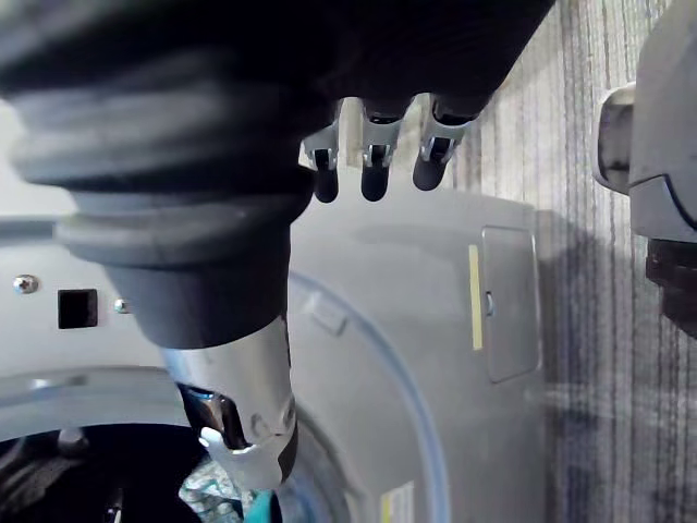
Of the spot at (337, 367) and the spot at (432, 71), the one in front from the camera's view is the spot at (432, 71).
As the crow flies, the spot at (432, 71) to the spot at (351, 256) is 16 centimeters.
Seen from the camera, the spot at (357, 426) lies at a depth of 22 centimeters.
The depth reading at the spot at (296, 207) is 6 centimeters.
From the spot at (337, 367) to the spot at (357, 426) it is 4 centimeters.
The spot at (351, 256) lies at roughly 22 centimeters from the camera.
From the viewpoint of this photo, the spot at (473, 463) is 28 centimeters away.
